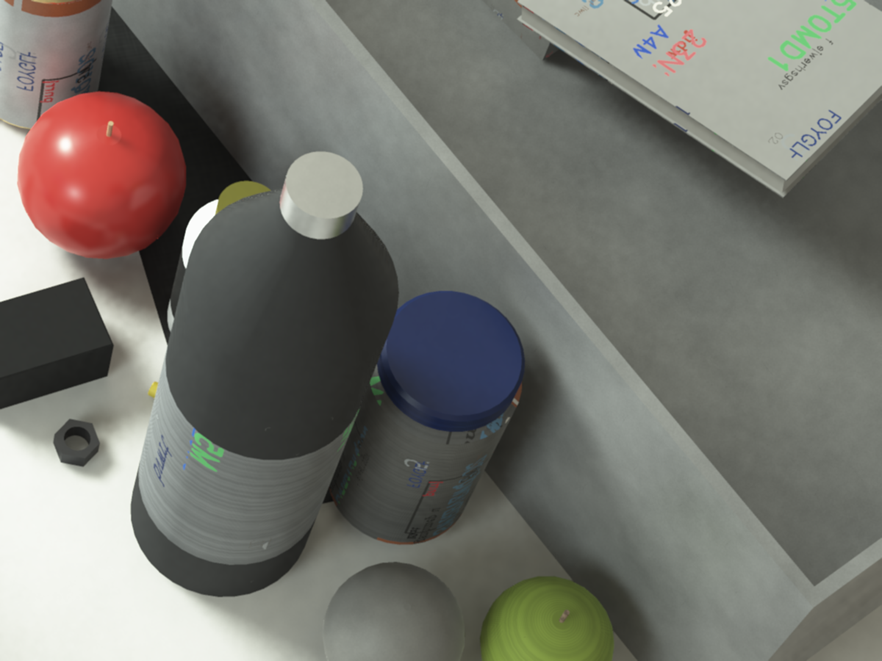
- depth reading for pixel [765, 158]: 4.4 feet
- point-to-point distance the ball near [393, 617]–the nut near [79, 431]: 0.6 feet
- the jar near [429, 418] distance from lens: 3.9 feet
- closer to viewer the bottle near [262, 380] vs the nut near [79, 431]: The bottle
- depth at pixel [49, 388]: 4.2 feet
